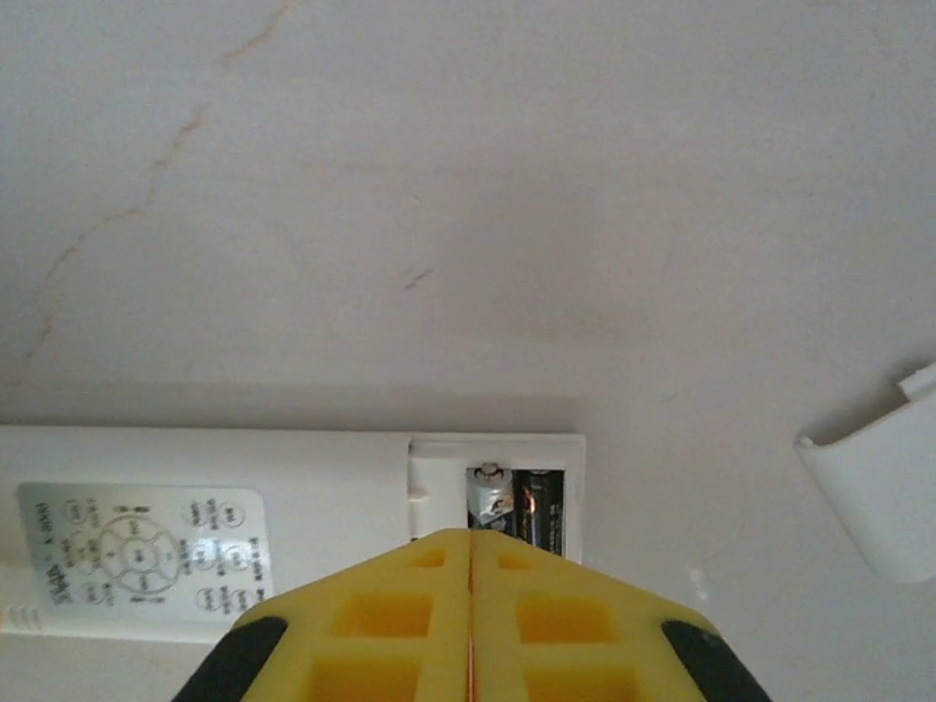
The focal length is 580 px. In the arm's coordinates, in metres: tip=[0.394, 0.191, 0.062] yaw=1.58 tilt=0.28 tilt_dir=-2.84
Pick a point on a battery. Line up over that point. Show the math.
Battery: pixel (534, 509)
Where the gripper would land: (484, 480)
Error right in the image: about 0.011 m
Error up in the image: about -0.006 m
Image right, in the arm's axes = (cos(yaw), sin(yaw)) = (cos(1.58), sin(1.58)) = (-0.009, 1.000)
Image up, in the arm's axes = (-sin(yaw), cos(yaw)) = (-1.000, -0.009)
Move = error right * image right + error up * image up = 0.011 * (-0.009, 1.000) + (-0.006) * (-1.000, -0.009) = (0.006, 0.011) m
New position = tip + move = (0.394, 0.191) + (0.006, 0.011) = (0.400, 0.202) m
Distance to move = sqrt(0.006^2 + 0.011^2) = 0.013 m
Lined up already (within 0.02 m)? 0.013 < 0.02, so yes
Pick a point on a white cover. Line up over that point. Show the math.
White cover: pixel (878, 499)
Where the gripper would land: (484, 480)
Error right in the image: about 0.088 m
Error up in the image: about -0.006 m
Image right, in the arm's axes = (cos(yaw), sin(yaw)) = (cos(1.58), sin(1.58)) = (-0.009, 1.000)
Image up, in the arm's axes = (-sin(yaw), cos(yaw)) = (-1.000, -0.009)
Move = error right * image right + error up * image up = 0.088 * (-0.009, 1.000) + (-0.006) * (-1.000, -0.009) = (0.005, 0.088) m
New position = tip + move = (0.394, 0.191) + (0.005, 0.088) = (0.399, 0.279) m
Distance to move = sqrt(0.005^2 + 0.088^2) = 0.088 m
Lined up already (within 0.02 m)? 0.088 >= 0.02, so no
